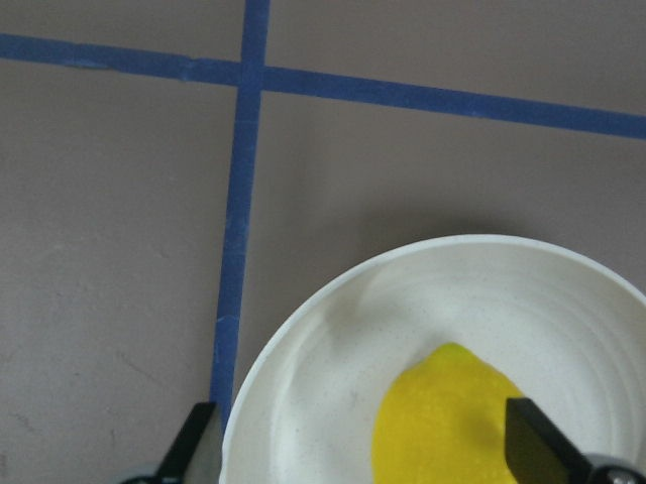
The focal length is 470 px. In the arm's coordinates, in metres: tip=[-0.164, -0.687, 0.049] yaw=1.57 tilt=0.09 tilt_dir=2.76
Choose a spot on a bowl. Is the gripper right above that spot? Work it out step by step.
Bowl: pixel (541, 312)
Spot straight below the gripper: (349, 373)
Offset right in the picture: about 0.081 m
Offset up in the picture: about 0.024 m
Picture right, in the arm's axes = (cos(yaw), sin(yaw)) = (cos(1.57), sin(1.57)) = (0.001, 1.000)
Picture up, in the arm's axes = (-sin(yaw), cos(yaw)) = (-1.000, 0.001)
Move = offset right * picture right + offset up * picture up = 0.081 * (0.001, 1.000) + 0.024 * (-1.000, 0.001) = (-0.024, 0.081) m
New position = tip + move = (-0.164, -0.687) + (-0.024, 0.081) = (-0.188, -0.606) m
Distance to move = sqrt((-0.024)^2 + 0.081^2) = 0.084 m
Lined up (within 0.02 m)? 0.084 >= 0.02, so no
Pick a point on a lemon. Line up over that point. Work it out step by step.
Lemon: pixel (438, 434)
Spot straight below the gripper: (349, 373)
Offset right in the picture: about 0.029 m
Offset up in the picture: about -0.014 m
Picture right, in the arm's axes = (cos(yaw), sin(yaw)) = (cos(1.57), sin(1.57)) = (0.001, 1.000)
Picture up, in the arm's axes = (-sin(yaw), cos(yaw)) = (-1.000, 0.001)
Move = offset right * picture right + offset up * picture up = 0.029 * (0.001, 1.000) + (-0.014) * (-1.000, 0.001) = (0.014, 0.029) m
New position = tip + move = (-0.164, -0.687) + (0.014, 0.029) = (-0.150, -0.658) m
Distance to move = sqrt(0.014^2 + 0.029^2) = 0.032 m
Lined up to begin with (within 0.02 m)? 0.032 >= 0.02, so no
